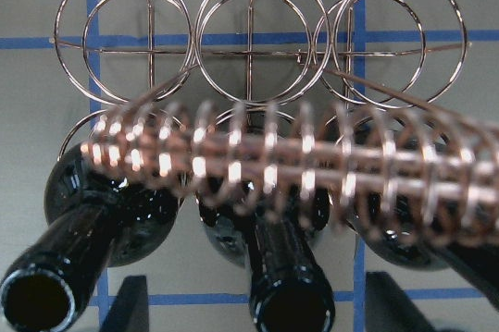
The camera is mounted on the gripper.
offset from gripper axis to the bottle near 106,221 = Left by 6.0 centimeters; up by 2.0 centimeters.
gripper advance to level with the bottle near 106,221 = 1.8 centimeters.
